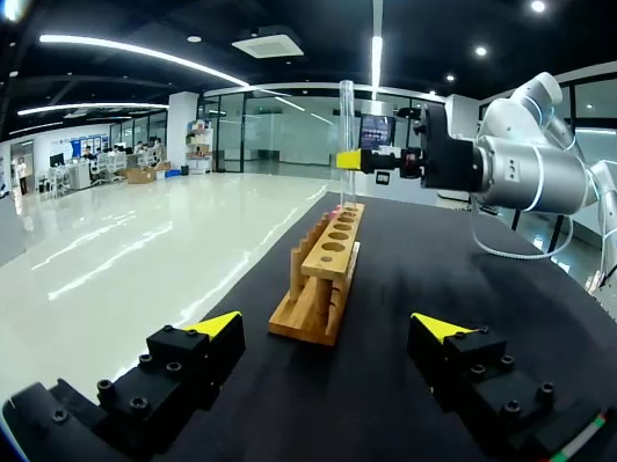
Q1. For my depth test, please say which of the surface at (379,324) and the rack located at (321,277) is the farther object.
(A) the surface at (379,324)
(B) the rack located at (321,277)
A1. A

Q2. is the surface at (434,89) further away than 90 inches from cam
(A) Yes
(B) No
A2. A

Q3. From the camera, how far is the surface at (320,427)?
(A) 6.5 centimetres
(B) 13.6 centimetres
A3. B

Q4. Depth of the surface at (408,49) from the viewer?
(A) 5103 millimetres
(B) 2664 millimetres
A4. B

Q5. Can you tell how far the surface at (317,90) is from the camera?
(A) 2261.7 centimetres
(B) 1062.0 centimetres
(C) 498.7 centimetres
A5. C

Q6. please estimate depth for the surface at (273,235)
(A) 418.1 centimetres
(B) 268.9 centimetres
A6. B

